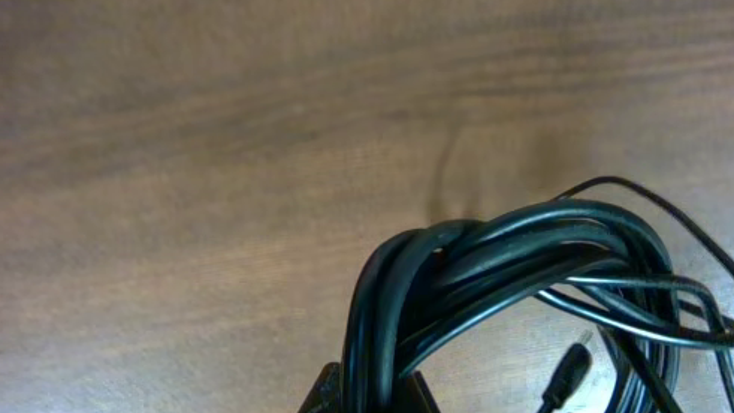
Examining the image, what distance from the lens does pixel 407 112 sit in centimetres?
28.6

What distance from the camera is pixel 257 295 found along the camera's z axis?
283mm

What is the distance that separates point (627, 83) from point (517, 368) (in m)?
0.187

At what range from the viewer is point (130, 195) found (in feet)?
0.917

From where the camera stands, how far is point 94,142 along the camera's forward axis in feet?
0.913

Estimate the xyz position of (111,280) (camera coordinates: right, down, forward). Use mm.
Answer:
(-145, 42, 279)

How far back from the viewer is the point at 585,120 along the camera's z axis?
290 mm

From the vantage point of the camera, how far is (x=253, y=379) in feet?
0.930

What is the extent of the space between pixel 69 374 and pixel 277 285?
0.129 meters

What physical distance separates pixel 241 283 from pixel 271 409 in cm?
7.6

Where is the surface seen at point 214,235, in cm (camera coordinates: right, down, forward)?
(-8.7, 1.7, 28.2)

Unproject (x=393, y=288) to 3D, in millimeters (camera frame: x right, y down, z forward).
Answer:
(5, 15, 88)

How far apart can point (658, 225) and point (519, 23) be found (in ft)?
0.494

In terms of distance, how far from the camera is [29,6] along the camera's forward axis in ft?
0.906

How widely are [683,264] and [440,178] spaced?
164 mm

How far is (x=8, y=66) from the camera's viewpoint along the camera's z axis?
0.276 m

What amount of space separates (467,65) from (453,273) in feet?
0.707

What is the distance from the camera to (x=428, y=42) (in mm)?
286
